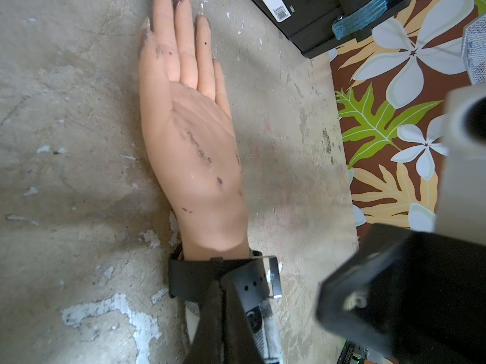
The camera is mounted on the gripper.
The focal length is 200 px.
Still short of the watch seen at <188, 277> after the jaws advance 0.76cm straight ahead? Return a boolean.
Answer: True
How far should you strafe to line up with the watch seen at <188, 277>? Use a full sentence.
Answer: Compared with the fingertips, the watch seen at <188, 277> sits off to the side by 2.1cm to the left.
